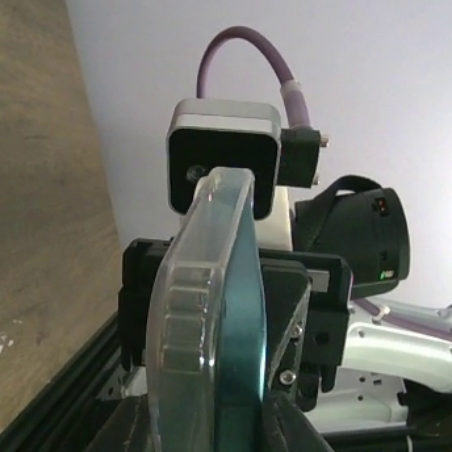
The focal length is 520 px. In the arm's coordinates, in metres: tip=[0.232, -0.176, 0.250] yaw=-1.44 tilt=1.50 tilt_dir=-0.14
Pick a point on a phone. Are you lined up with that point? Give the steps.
Phone: pixel (230, 351)
Where the gripper would land if lowered straight down: left of the picture
Offset right in the picture ≈ -0.020 m (measured in the arm's xy plane; from this camera angle, the point appears right of the landing spot)
Offset up in the picture ≈ 0.000 m
Picture right, in the arm's axes = (cos(yaw), sin(yaw)) = (cos(-1.44), sin(-1.44)) = (0.130, -0.991)
Picture up, in the arm's axes = (-sin(yaw), cos(yaw)) = (0.991, 0.130)
Move = offset right × picture right + offset up × picture up = -0.020 × (0.130, -0.991) + 0.000 × (0.991, 0.130) = (-0.003, 0.020) m
Target = tip + move = (0.232, -0.176) + (-0.003, 0.020) = (0.229, -0.156) m
Length of the move = √((-0.003)² + 0.020²) = 0.02022 m
Lined up (within 0.02 m)? 0.02022 ≥ 0.02, so no
